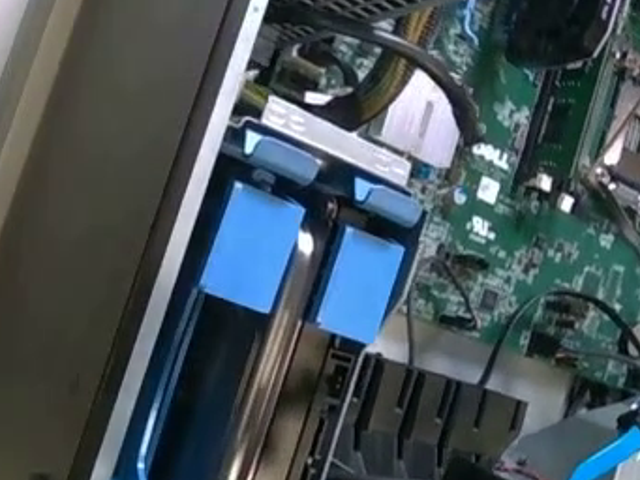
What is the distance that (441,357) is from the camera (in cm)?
40.8

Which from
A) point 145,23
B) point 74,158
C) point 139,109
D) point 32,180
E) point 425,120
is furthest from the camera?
point 425,120

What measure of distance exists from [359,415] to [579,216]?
0.22 meters

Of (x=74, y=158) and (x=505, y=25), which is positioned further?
(x=505, y=25)

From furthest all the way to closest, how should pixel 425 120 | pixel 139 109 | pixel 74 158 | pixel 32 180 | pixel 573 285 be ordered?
pixel 573 285 > pixel 425 120 > pixel 32 180 > pixel 74 158 > pixel 139 109

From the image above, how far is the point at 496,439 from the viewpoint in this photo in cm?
30.4

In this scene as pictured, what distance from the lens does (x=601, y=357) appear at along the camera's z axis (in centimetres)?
45.2

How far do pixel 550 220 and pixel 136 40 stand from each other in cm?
28.4

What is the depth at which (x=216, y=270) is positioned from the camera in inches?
6.51

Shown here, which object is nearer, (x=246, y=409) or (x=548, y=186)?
(x=246, y=409)

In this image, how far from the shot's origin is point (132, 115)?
0.595ft

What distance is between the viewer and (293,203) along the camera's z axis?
17.9 centimetres

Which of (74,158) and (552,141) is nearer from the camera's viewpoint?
(74,158)

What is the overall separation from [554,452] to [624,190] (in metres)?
0.17

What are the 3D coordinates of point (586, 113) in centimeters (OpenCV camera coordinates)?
(13.3, -6.4, 37.9)

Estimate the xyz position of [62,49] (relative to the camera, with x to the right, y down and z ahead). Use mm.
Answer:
(-106, -78, 296)

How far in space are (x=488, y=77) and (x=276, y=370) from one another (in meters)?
0.26

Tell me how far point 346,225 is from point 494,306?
23.9 centimetres

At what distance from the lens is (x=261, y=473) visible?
181 millimetres

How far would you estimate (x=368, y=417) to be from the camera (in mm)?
270

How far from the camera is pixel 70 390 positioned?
0.15m

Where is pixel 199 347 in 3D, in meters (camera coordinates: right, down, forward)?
(-0.032, 0.029, 0.194)
